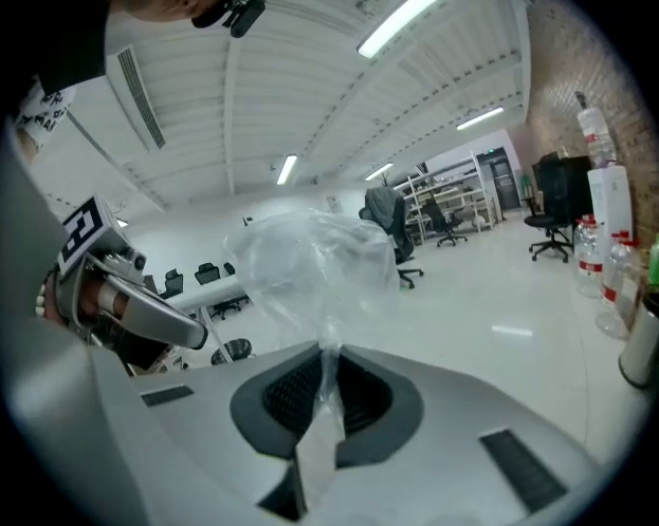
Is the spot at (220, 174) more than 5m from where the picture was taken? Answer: No.
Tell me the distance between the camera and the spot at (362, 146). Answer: 3.4m.
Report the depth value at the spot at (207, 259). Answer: 3.3m.
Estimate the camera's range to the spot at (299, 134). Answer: 2.5m.
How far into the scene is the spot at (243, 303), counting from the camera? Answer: 3.2m.
